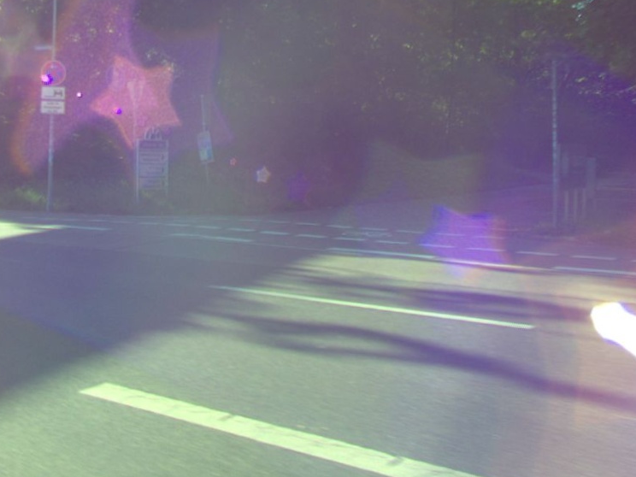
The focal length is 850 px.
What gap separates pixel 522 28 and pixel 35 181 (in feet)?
150

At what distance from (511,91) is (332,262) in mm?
54811

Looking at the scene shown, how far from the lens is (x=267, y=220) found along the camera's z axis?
1836 centimetres

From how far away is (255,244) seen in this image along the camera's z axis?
12.1m

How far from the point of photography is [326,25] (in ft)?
105

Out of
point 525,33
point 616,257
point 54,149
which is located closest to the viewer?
point 616,257

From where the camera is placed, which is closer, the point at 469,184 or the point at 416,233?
the point at 416,233

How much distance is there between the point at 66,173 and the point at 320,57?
36.1 feet

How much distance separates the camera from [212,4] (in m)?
23.8

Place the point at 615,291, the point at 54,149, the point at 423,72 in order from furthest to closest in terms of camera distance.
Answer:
the point at 423,72 > the point at 54,149 > the point at 615,291

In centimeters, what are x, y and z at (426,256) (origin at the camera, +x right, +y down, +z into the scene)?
(132, 19, 1102)

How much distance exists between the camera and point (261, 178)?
25229mm

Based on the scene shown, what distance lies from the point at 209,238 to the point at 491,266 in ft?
14.9

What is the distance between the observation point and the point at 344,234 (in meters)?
14.2

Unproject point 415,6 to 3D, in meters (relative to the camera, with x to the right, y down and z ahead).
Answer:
(4.19, -9.65, 36.75)

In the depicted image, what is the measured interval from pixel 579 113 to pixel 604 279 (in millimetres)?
54307

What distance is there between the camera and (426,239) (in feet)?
45.0

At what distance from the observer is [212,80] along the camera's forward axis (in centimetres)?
2367

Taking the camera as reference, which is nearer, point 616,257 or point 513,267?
point 513,267

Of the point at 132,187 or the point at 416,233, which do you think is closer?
the point at 416,233

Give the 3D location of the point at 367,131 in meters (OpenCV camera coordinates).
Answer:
(1.85, -4.04, 33.38)

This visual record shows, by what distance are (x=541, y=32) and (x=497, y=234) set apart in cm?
4030

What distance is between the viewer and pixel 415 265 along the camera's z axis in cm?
1001
